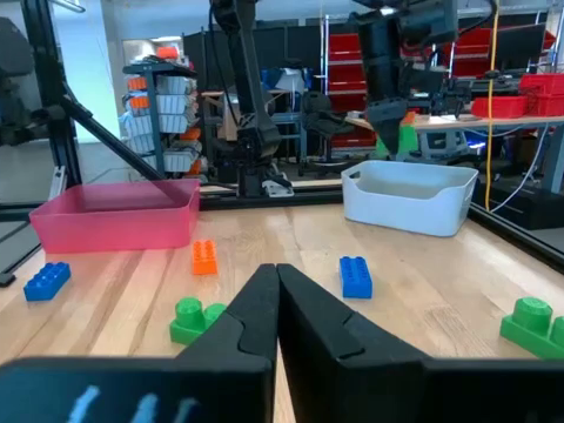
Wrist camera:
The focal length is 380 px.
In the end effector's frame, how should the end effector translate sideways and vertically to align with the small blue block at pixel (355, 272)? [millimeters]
right 127 millimeters and down 167 millimeters
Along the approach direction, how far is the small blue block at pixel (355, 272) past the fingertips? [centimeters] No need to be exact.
approx. 30 centimeters
